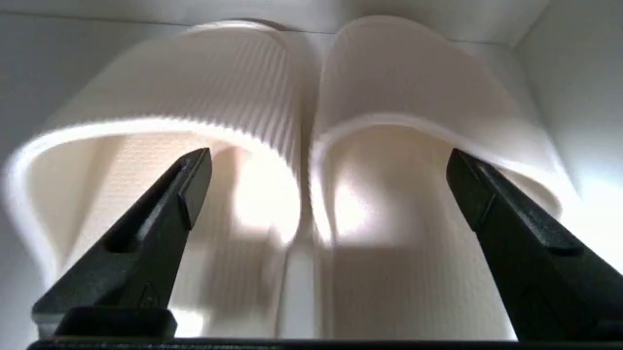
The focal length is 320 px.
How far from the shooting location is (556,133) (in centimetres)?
15.4

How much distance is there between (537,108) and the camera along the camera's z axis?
165 millimetres

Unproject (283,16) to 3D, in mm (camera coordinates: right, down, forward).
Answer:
(-16, -90, 181)

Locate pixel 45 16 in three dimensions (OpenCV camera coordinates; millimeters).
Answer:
(-157, -93, 187)

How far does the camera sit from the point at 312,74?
0.181m

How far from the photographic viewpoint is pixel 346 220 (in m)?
0.135

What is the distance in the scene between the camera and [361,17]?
6.99 inches

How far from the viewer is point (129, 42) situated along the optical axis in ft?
0.606

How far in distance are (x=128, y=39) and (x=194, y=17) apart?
0.041m

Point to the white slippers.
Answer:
(255, 92)

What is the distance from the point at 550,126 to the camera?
157mm

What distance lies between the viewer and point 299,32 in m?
0.189
